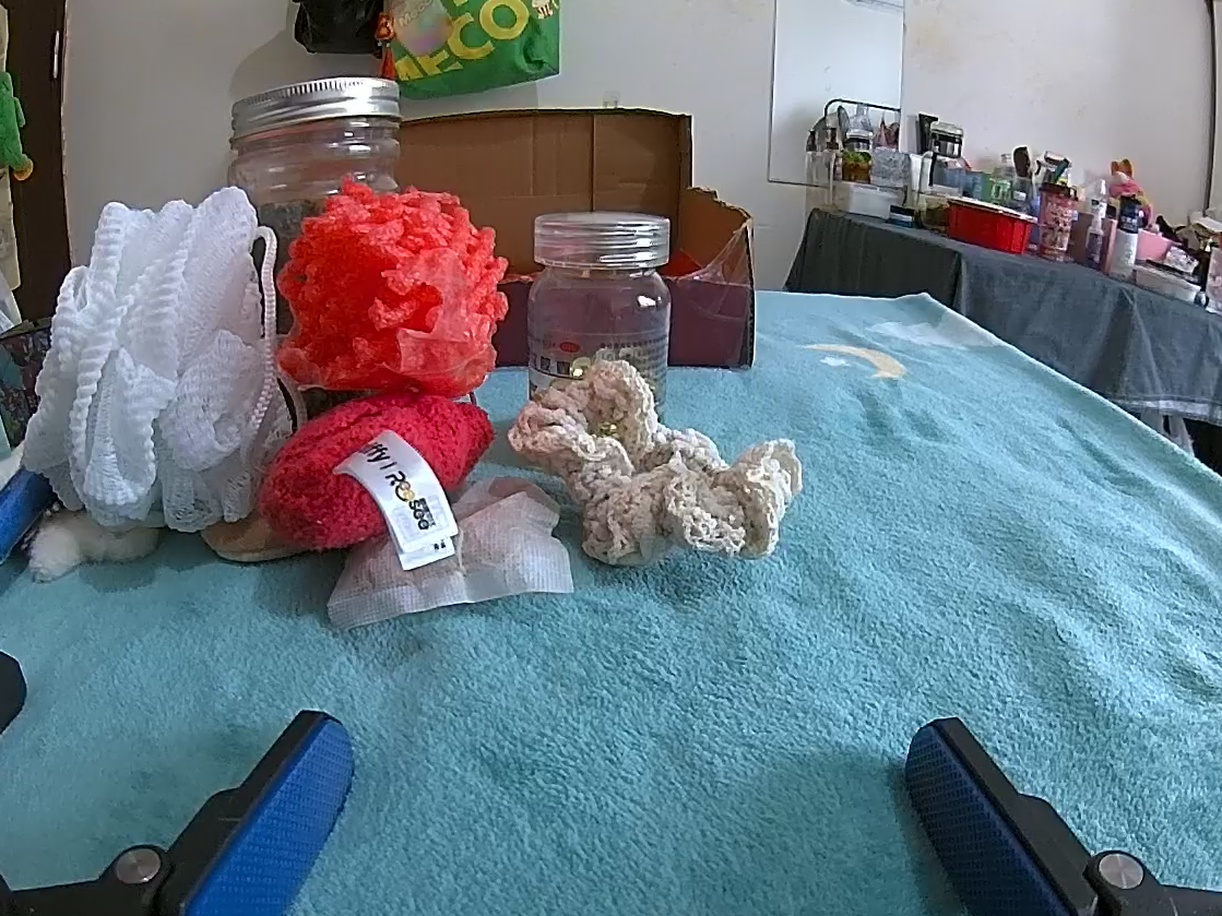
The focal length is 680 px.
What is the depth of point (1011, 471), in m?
0.219
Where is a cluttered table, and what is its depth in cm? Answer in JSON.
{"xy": [1069, 296], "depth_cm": 73.1}
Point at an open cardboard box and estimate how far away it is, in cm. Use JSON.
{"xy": [567, 165], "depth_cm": 47.7}
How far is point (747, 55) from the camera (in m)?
1.121
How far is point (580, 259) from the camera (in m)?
0.178
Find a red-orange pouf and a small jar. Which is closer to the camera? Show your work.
Red-orange pouf: at (392, 290), depth ~ 12.4 cm
Small jar: at (600, 296), depth ~ 18.3 cm
Depths: 12.4 < 18.3
Answer: red-orange pouf
